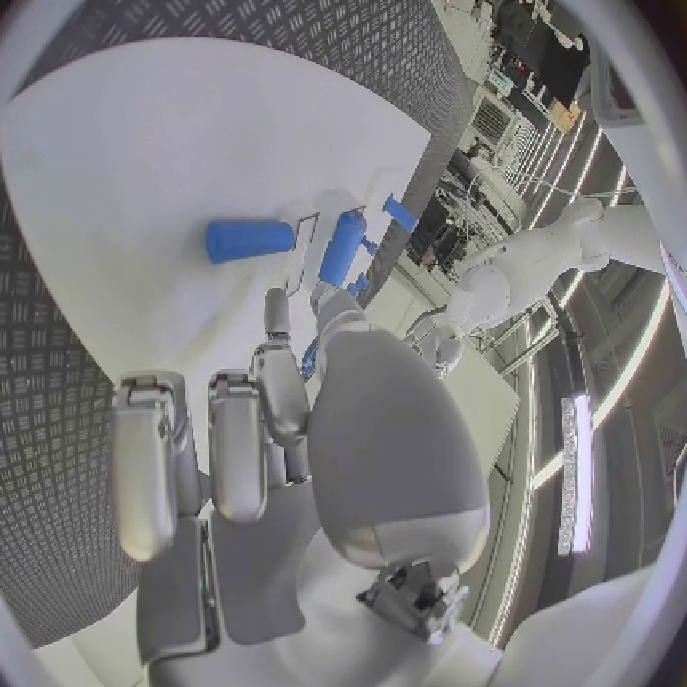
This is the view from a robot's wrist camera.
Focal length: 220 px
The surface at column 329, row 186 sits 14.0 cm from the camera.
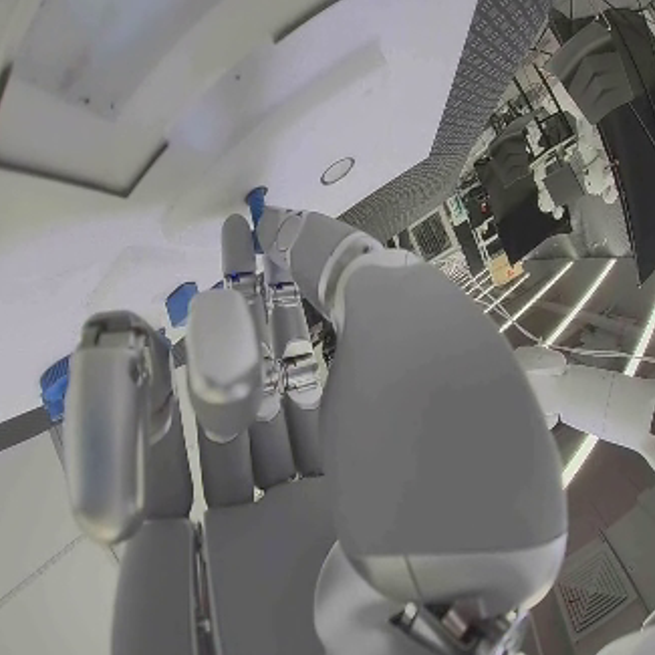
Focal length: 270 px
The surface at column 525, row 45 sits 10.3 cm from the camera.
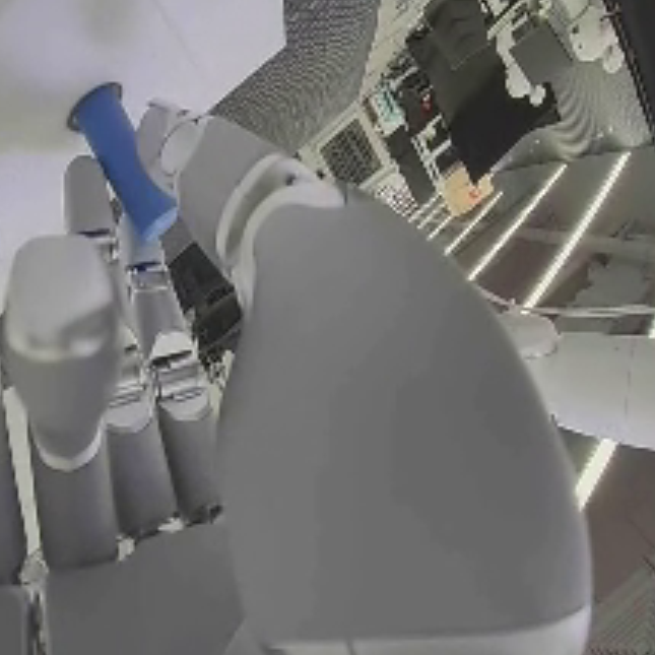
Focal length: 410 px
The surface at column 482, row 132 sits 302.9 cm from the camera.
